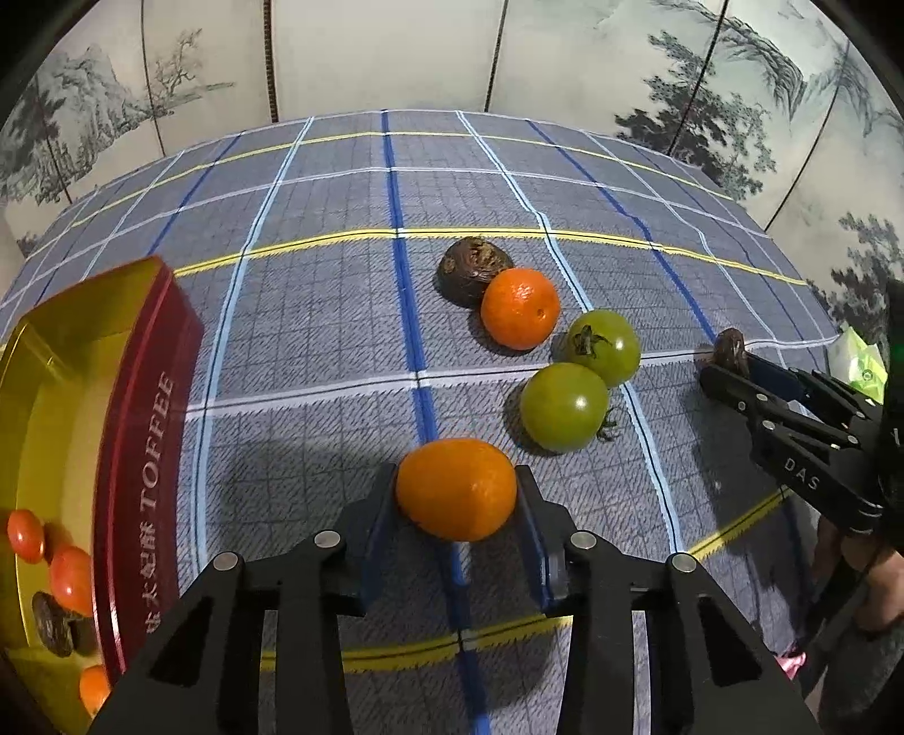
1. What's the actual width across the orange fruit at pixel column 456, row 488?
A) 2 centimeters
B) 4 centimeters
B
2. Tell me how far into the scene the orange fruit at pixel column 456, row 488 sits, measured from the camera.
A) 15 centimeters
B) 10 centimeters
B
